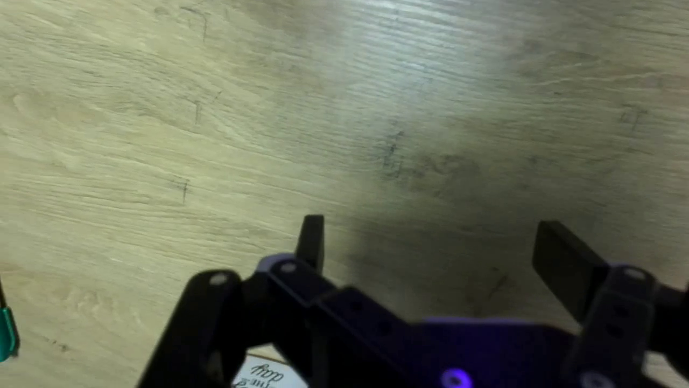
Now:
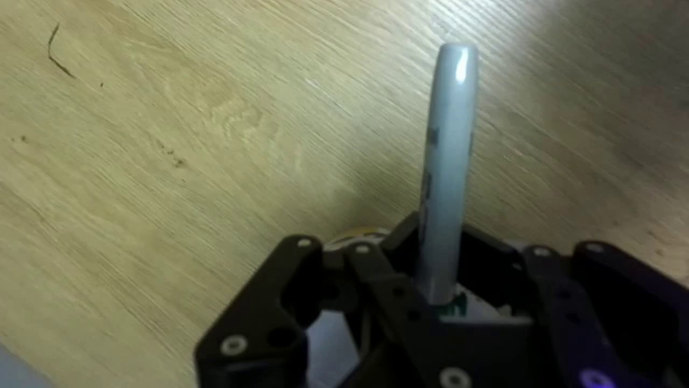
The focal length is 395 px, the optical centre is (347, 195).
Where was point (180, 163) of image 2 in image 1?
[64, 347]
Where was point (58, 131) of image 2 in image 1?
out of view
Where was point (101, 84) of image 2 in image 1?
out of view
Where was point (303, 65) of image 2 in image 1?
[104, 249]
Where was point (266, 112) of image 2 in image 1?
[98, 291]
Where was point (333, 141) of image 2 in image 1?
[153, 297]
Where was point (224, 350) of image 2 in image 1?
on the gripper
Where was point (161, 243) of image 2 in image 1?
out of view
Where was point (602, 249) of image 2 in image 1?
on the gripper
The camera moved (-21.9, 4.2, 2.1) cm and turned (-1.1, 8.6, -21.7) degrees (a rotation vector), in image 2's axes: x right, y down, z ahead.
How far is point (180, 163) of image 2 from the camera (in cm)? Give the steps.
Same point in image 1: (64, 347)
Lens distortion: small
Without the rotation = (64, 347) rotated by (1.1, -8.6, 21.7) degrees = (-77, 217)
Parallax in x = -77 − 180 = -257 px
Pixels from centre = -77 − 347 = -424 px
Depth = (focal length × move right − pixels from centre × move ahead) ÷ parallax = (395 × (-21.9) − (-424) × 2.1) ÷ (-257) = (-8650.5 − (-890.4)) ÷ (-257) = -7760.1 ÷ (-257) = 30.2 cm
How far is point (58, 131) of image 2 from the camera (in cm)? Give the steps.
Same point in image 1: out of view, so can't triangulate
Estimated depth ≈ 31.1 cm
